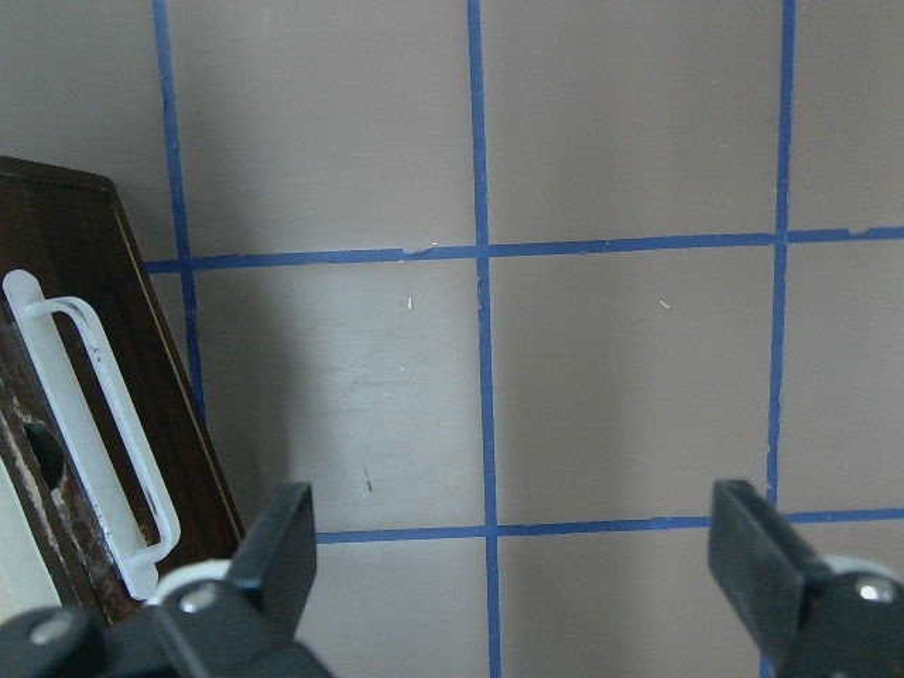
The gripper needs to line up with the white handle near 33,311; what side-to-side move does that take? Report lengths in inches.
left by 10.0
What's the approach-axis offset to the white handle near 33,311 from the fingertips? Report lengths in inches. Digits only.
8.1
Along the gripper frame's vertical axis, how far is the white handle near 33,311 from where the gripper points? Report lengths in inches.
up by 0.4
